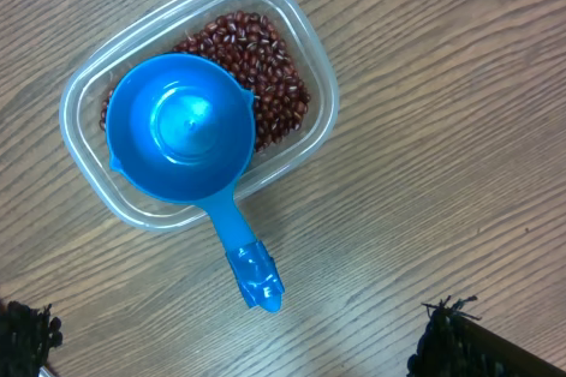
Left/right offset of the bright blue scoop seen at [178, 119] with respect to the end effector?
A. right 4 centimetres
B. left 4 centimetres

B

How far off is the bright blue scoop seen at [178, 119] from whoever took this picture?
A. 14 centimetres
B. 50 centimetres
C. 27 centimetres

C

